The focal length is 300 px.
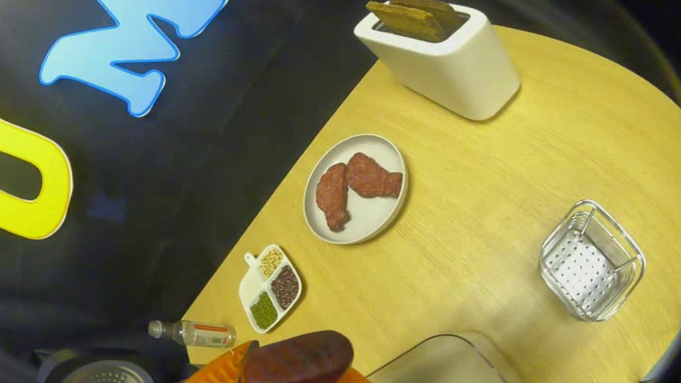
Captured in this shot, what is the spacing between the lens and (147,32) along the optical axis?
0.401 meters

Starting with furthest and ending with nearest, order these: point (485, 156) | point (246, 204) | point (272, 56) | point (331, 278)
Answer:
point (246, 204), point (272, 56), point (331, 278), point (485, 156)

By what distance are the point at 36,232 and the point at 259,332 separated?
2.019 feet

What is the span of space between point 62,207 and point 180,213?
0.307 m

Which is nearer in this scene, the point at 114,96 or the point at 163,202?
the point at 114,96

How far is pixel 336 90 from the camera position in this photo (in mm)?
672

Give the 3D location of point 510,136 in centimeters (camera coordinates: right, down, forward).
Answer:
(24.4, -9.3, 35.1)

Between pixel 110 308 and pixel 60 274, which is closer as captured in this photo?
pixel 60 274

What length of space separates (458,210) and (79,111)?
715 mm

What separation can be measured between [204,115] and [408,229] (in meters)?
0.473

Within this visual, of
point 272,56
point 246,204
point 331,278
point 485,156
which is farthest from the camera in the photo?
point 246,204

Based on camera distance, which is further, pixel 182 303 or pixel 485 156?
pixel 182 303

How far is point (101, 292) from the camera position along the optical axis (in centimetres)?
57.1

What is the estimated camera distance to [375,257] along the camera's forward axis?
421 millimetres

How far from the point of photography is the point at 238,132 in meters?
0.603

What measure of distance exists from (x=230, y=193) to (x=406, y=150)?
16.77 inches

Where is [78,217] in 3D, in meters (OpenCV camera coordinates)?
(-0.603, 0.050, 0.469)

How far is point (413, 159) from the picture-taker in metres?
0.452

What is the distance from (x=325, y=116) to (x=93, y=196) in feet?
1.949

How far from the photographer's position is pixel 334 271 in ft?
1.495

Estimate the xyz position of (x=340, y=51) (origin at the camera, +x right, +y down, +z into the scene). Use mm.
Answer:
(21, -388, 636)

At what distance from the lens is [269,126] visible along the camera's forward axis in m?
0.633

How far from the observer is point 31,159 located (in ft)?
1.133
